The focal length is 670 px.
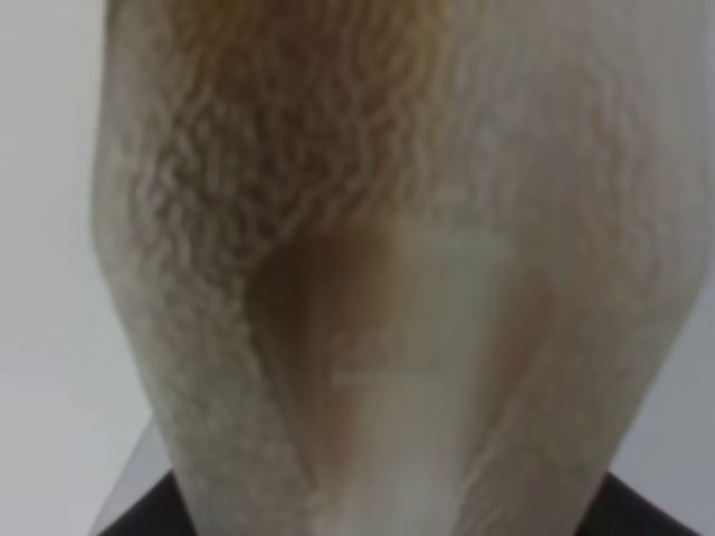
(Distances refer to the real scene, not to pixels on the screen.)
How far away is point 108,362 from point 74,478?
0.221ft

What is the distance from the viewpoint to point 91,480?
33.3cm

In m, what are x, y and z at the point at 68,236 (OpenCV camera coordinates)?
(-0.102, -0.013, 0.242)

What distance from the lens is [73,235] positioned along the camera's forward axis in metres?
0.243

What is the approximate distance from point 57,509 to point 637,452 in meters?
0.262

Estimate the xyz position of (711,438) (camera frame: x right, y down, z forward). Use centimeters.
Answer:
(13.6, 6.4, 26.1)

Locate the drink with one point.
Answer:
[307, 295]

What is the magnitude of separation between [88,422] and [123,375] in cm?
2.6

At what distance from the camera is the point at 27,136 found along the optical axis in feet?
0.686

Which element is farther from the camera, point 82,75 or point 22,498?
point 22,498

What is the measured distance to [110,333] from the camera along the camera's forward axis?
0.940 feet

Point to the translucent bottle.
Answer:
(380, 279)

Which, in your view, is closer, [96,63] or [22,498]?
[96,63]

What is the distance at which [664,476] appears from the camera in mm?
269

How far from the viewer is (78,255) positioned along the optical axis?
0.820 ft

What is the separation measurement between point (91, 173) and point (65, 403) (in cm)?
10.9

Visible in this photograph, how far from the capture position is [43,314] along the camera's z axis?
0.824ft

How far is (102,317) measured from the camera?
0.911 ft
